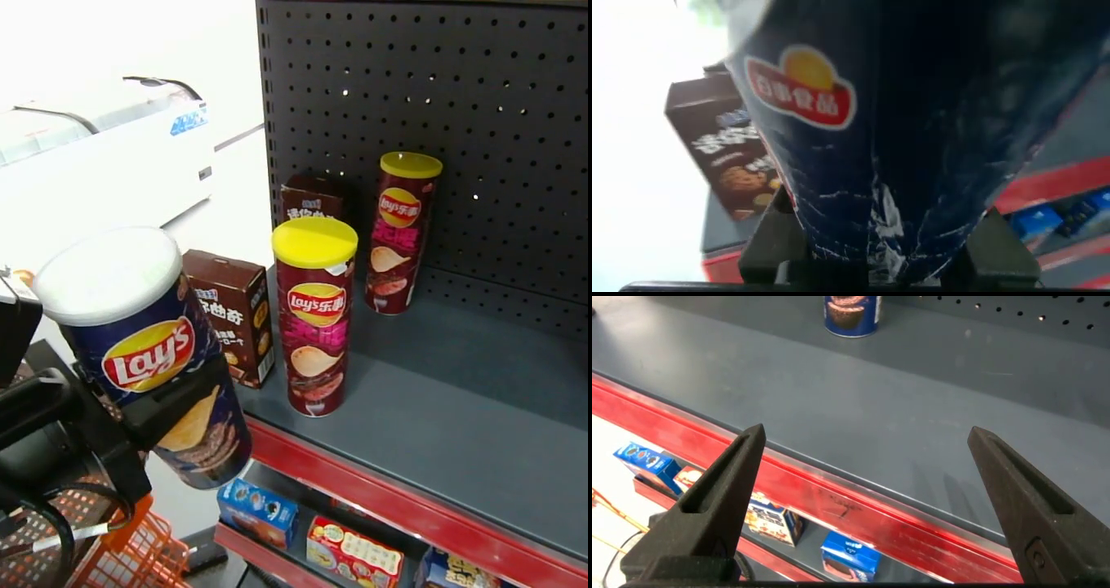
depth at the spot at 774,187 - 25cm
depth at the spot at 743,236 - 26cm
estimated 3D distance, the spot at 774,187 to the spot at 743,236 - 6cm
